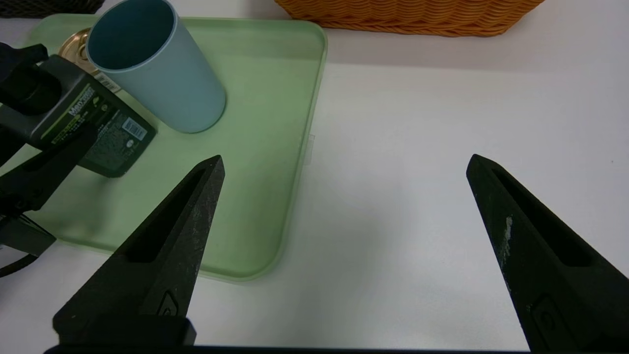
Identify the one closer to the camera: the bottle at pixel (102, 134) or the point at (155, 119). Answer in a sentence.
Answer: Out of the bottle at pixel (102, 134) and the point at (155, 119), closest to the camera is the bottle at pixel (102, 134).
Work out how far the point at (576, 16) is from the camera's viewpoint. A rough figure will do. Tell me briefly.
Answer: The point at (576, 16) is at a depth of 306 millimetres.
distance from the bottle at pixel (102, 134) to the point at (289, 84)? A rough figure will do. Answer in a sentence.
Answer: A string stretched from the bottle at pixel (102, 134) to the point at (289, 84) would measure 173 millimetres.
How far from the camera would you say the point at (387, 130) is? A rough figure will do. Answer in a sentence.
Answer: The point at (387, 130) appears at a camera distance of 292 millimetres.
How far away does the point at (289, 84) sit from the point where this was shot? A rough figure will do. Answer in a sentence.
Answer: The range from the camera to the point at (289, 84) is 324 millimetres.
